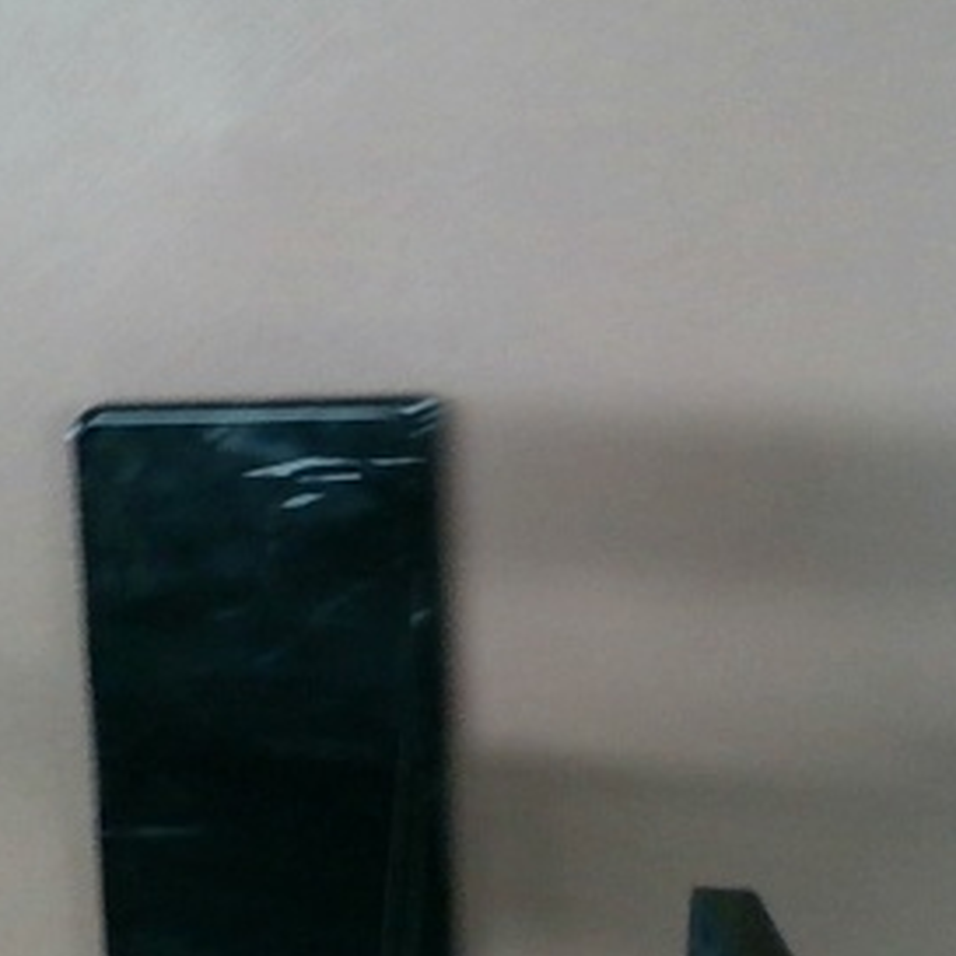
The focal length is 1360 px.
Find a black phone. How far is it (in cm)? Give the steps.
Position in the image: (260, 537)
Endpoints: (94, 793), (448, 783)
Size in pixels = √((448 - 94)² + (793 - 783)²) = 354 px
Physical size ≈ 7.1 cm
Depth = focal length × physical size / size in pixels = 1360 × 7.1 / 354 = 27.3 cm
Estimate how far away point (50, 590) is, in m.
0.275
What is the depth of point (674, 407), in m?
0.258
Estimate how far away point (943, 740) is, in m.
0.261
